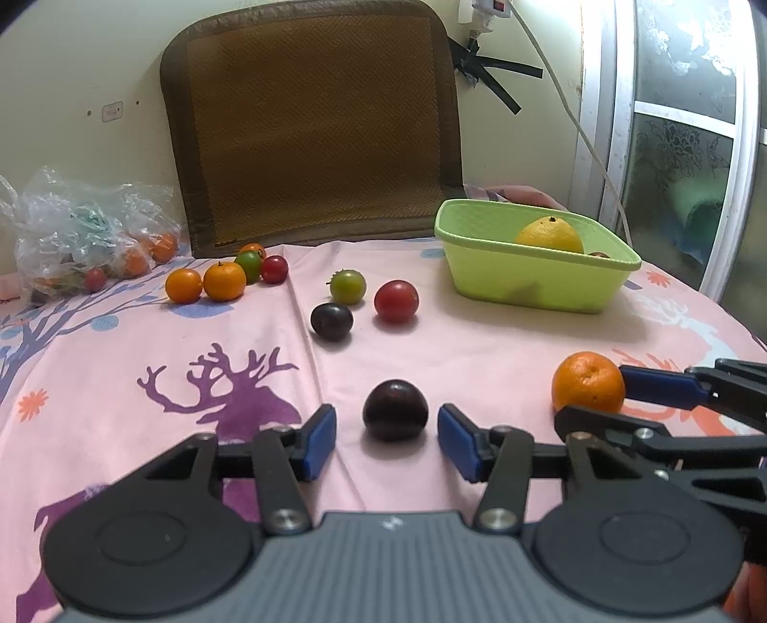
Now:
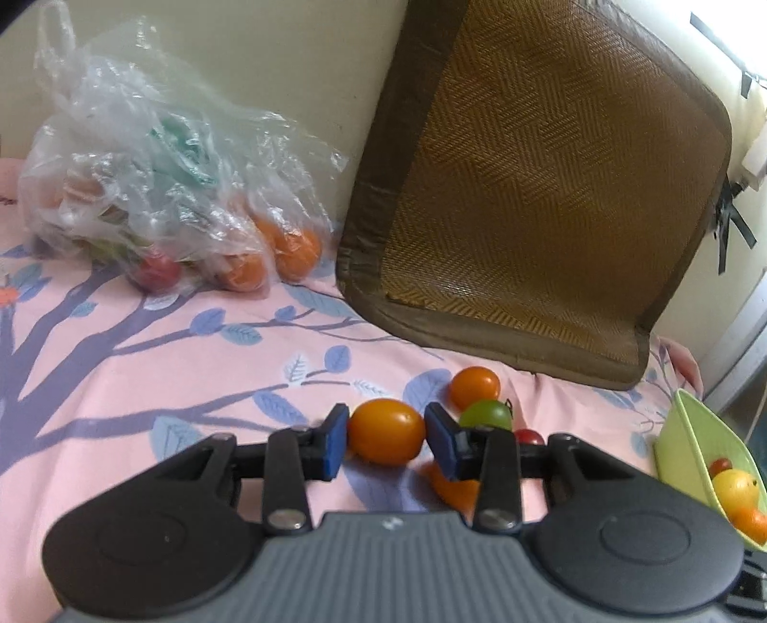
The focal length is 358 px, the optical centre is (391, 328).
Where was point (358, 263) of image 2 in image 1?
[202, 238]
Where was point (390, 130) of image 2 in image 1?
[185, 160]
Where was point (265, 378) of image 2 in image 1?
[142, 293]
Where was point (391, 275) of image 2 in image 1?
[220, 235]
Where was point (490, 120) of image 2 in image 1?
[230, 122]
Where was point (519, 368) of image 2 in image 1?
[309, 245]
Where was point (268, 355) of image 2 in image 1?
[145, 287]
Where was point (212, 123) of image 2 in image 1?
[99, 203]
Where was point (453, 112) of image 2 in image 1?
[210, 132]
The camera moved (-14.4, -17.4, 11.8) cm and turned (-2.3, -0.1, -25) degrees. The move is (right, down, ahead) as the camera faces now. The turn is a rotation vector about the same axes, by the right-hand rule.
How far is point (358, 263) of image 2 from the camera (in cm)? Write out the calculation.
Match in image 1: (202, 238)
Lens distortion: too large to triangulate
Estimated depth: about 28.6 cm
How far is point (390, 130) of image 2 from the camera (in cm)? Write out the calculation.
Match in image 1: (185, 160)
Lens distortion: too large to triangulate
Estimated depth: about 23.5 cm
